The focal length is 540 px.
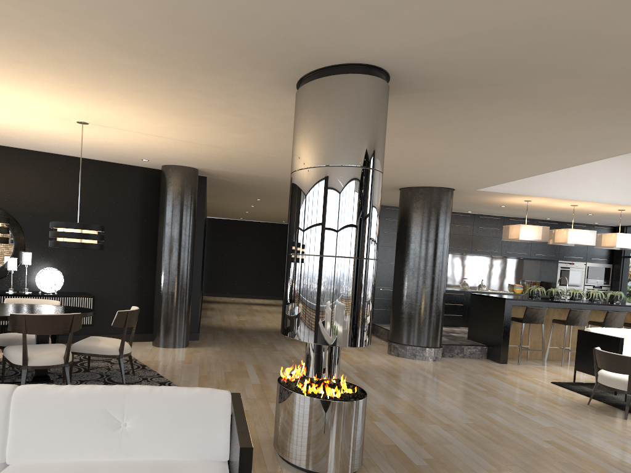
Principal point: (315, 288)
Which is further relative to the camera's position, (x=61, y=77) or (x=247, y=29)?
(x=61, y=77)

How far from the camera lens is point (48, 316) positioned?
496 centimetres

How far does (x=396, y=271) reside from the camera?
8.91 metres

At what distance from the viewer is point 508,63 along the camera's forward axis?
334 cm

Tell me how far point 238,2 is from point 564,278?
11.5 meters

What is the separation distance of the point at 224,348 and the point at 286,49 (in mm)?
5841

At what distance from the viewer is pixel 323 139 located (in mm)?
3610

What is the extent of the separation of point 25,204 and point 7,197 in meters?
0.23

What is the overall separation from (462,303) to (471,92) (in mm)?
8497

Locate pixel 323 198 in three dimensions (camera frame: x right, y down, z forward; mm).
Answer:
(51, -601, 3608)

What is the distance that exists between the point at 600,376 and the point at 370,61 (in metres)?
4.65

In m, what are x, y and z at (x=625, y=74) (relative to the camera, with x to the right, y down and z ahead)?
(1.93, -1.34, 3.40)

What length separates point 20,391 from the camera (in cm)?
242

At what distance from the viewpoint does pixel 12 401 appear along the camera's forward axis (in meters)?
2.39

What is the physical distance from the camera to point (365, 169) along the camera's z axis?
11.6 ft

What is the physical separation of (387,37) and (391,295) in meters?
8.77

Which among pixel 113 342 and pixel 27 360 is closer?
pixel 27 360

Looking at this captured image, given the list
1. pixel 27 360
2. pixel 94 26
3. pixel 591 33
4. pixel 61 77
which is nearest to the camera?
pixel 591 33

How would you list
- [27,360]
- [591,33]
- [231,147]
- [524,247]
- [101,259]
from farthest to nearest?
[524,247], [101,259], [231,147], [27,360], [591,33]

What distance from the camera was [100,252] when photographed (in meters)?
8.18

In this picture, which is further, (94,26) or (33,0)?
(94,26)

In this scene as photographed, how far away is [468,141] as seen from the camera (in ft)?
17.7

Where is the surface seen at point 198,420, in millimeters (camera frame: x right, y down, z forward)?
(-544, 614, 2522)
